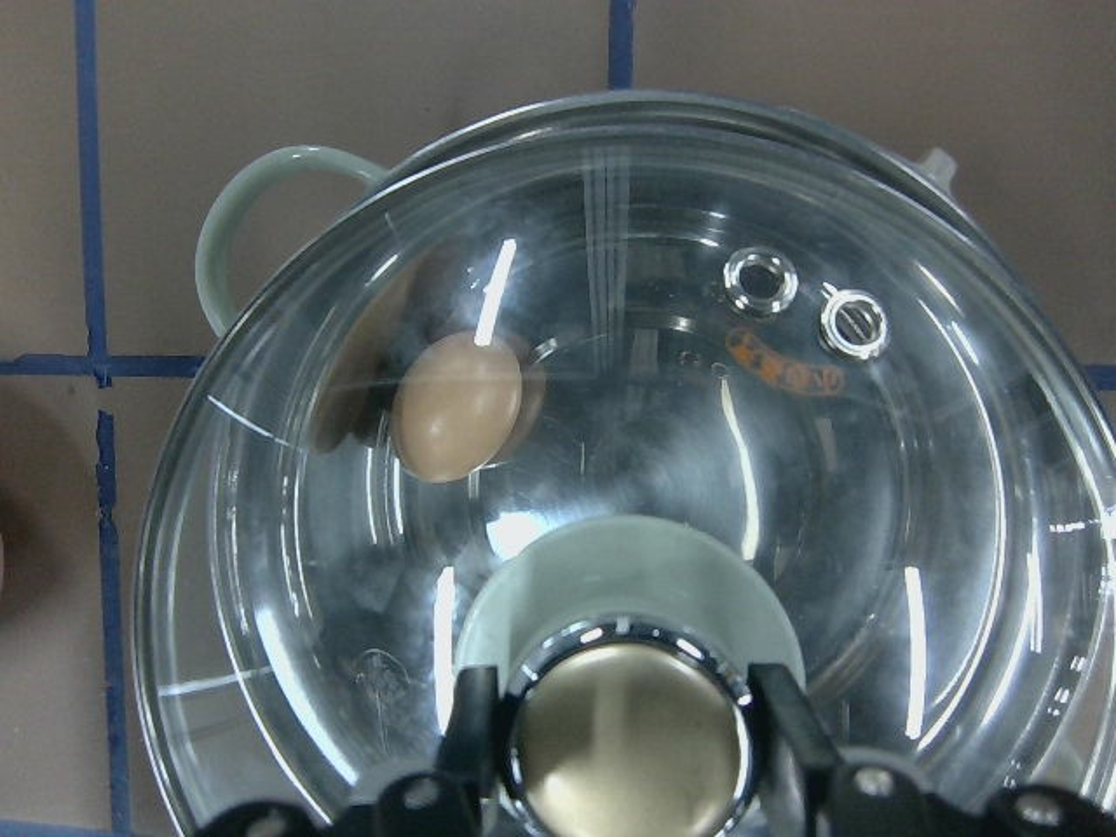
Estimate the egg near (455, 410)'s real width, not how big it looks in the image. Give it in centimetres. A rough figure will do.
The egg near (455, 410): about 4 centimetres.
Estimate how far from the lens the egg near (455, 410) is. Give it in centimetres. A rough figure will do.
About 27 centimetres from the camera.
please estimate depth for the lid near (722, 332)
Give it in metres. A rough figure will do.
About 0.27 metres.
